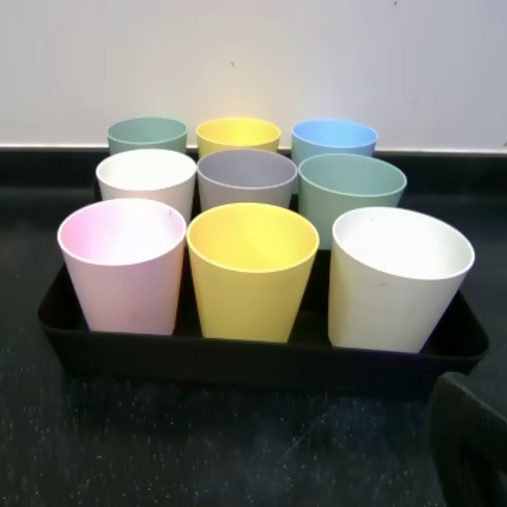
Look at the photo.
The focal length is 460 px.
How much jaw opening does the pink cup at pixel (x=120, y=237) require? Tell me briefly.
6.7cm wide.

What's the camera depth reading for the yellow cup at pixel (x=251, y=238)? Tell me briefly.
Somewhere near 31.1cm.

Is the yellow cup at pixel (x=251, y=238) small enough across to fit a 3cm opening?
no

